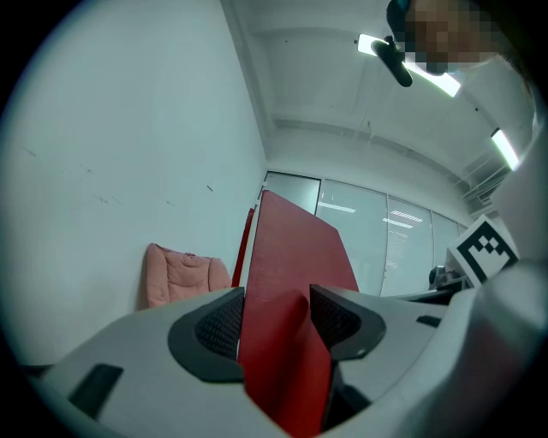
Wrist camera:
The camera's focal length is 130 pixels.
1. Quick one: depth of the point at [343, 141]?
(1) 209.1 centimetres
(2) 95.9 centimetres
1
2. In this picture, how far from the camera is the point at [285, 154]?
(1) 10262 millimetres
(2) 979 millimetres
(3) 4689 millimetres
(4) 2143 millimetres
4
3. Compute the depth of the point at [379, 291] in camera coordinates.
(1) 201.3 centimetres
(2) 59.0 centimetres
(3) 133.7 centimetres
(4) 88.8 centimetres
3
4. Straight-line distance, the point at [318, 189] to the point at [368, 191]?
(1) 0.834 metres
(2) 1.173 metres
1
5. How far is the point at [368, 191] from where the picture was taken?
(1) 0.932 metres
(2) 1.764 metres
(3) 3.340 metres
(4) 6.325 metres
2
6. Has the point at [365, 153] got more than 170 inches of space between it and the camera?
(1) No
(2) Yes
1
